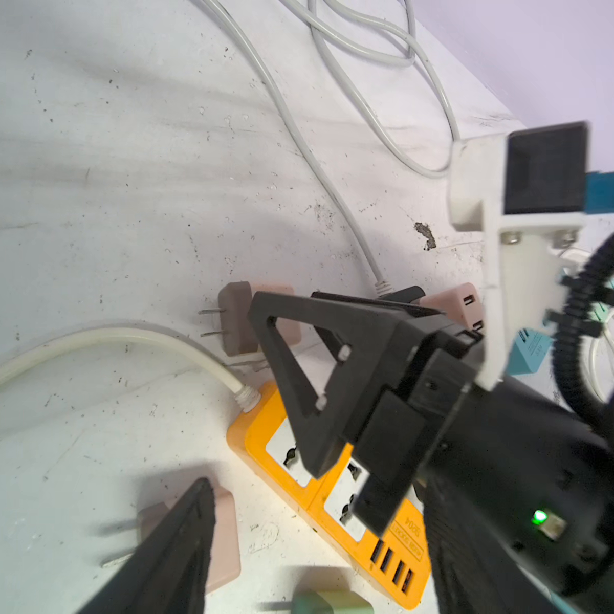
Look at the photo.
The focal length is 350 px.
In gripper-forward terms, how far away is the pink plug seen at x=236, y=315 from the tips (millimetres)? 119
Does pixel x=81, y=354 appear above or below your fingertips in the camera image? above
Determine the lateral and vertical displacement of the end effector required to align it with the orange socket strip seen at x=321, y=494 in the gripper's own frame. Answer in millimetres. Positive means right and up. [-1, -99]
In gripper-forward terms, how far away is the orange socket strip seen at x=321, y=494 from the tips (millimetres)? 73
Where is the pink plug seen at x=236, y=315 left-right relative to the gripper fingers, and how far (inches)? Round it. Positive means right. -2
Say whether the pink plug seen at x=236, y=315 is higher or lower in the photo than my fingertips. higher
